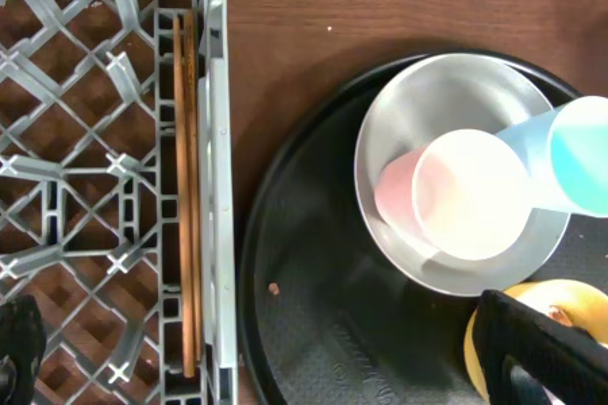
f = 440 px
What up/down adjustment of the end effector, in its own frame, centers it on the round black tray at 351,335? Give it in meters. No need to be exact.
down 0.19
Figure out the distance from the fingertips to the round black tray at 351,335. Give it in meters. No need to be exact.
0.26
